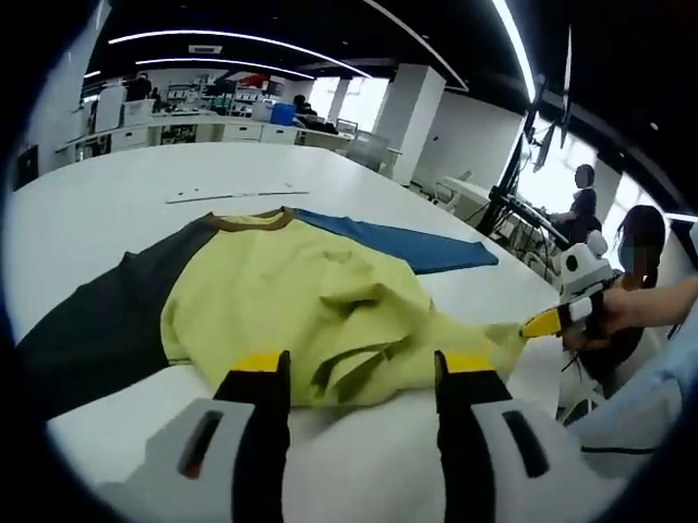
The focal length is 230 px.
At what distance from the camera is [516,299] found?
349 mm

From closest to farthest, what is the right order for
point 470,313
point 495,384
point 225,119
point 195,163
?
point 495,384, point 470,313, point 195,163, point 225,119

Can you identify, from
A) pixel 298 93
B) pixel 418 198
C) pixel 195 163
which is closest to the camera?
pixel 195 163

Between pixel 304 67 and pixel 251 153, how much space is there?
6735mm

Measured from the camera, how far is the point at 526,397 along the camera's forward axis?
0.17 m

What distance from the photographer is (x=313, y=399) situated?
0.12 meters

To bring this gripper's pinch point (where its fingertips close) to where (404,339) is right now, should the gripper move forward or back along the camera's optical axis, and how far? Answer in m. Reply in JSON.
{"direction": "forward", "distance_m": 0.043}

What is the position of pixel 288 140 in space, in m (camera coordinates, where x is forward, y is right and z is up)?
(2.109, -0.747, 1.215)

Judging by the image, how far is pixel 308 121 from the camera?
7.500 ft

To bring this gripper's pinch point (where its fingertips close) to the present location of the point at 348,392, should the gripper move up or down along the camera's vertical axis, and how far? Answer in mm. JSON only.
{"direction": "down", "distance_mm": 41}

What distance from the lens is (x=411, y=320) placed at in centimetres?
17.4

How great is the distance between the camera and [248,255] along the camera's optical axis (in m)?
0.23

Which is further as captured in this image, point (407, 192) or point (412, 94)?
point (412, 94)

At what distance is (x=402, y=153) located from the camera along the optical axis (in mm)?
3877

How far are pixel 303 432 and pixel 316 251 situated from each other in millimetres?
210

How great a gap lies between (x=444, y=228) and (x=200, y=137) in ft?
15.33

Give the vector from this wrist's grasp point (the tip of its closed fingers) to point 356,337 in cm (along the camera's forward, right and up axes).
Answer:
(2.6, 0.0, -0.5)

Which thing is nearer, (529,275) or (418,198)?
(529,275)

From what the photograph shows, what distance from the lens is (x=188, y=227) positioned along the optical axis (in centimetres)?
23.7

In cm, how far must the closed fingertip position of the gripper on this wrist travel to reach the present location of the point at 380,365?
4.1

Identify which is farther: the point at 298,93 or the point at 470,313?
the point at 298,93

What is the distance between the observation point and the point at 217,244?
23.2 centimetres

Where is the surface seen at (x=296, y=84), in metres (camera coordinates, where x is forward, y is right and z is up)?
(5.387, -1.946, 5.242)

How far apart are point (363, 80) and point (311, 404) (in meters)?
6.54

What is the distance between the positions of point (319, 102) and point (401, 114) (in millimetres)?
3279

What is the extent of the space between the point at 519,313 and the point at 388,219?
311mm

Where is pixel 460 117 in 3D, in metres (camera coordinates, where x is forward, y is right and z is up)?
(3.906, 2.148, 2.960)
